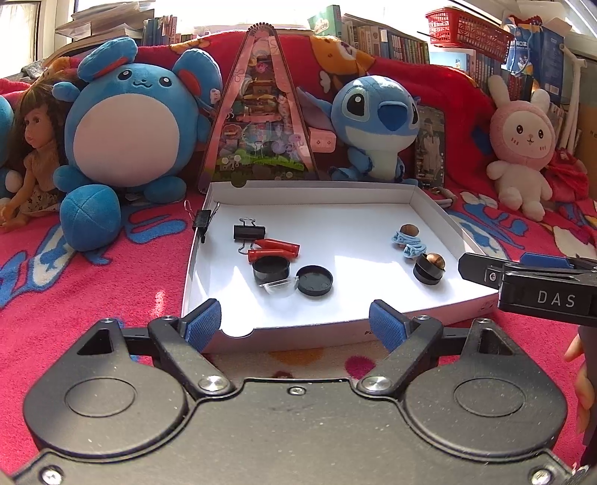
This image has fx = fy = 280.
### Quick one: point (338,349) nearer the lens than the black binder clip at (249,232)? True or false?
True.

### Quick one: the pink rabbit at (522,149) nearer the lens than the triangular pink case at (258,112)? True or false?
False.

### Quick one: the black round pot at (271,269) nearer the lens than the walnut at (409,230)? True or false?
True.

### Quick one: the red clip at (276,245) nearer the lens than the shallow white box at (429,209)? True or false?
True.

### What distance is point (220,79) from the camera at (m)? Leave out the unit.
0.330

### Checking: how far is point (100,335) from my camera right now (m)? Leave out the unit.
0.076

